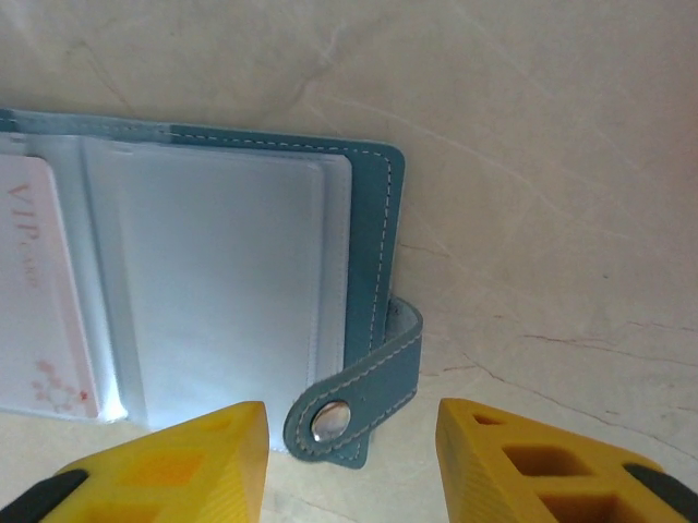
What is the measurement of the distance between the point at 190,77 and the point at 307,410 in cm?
8.4

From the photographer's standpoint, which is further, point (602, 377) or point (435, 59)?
point (602, 377)

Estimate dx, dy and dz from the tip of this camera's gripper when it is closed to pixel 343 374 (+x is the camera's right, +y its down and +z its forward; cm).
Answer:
(-0.2, -1.0, 0.2)

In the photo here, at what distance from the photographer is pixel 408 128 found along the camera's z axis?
103 mm

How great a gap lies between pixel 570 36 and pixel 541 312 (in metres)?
0.068

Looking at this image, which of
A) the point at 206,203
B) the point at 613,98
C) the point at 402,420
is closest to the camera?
the point at 613,98

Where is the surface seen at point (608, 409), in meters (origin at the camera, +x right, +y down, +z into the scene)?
(0.079, 0.044, 0.127)

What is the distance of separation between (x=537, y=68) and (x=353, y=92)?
0.136 ft

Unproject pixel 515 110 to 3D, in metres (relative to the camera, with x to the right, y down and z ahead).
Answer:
(0.040, -0.035, 0.099)

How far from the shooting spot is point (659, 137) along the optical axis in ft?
0.318

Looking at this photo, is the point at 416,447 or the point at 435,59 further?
the point at 416,447

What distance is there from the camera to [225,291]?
5.04 inches

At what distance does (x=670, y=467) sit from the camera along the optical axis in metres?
0.132

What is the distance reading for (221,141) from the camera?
0.110m

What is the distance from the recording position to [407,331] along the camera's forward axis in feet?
0.358

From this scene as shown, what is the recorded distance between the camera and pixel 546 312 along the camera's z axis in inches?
4.61

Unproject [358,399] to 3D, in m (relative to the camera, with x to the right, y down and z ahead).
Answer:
(0.003, 0.031, 0.097)

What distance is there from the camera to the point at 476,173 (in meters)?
0.105

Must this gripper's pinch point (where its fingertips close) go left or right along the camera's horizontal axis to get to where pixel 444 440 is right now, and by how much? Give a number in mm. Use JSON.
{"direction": "right", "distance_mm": 19}

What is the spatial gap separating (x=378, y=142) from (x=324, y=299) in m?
0.047

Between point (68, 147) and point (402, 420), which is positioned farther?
point (402, 420)

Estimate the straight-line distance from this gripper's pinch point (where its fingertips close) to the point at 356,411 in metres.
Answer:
0.005

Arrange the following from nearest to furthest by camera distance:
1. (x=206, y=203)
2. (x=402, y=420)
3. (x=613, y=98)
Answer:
(x=613, y=98)
(x=206, y=203)
(x=402, y=420)

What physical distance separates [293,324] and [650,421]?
0.110 m

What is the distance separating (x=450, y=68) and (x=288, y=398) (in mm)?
108

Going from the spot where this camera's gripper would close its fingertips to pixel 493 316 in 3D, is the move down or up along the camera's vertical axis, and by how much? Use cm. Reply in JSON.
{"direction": "up", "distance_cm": 2.0}

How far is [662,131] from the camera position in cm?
9.6
